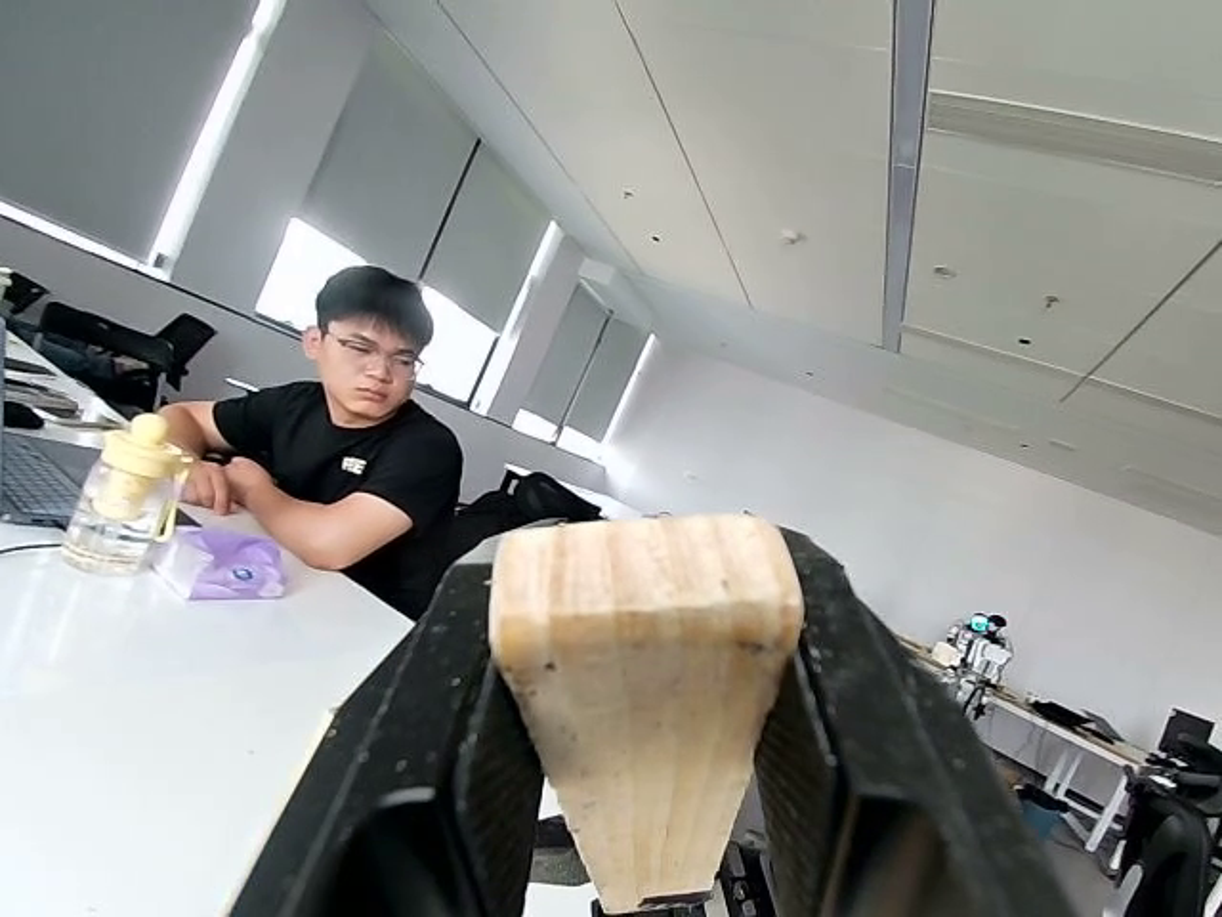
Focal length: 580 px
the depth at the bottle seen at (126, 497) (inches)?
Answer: 25.7 in
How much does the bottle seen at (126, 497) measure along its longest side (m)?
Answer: 0.185 m
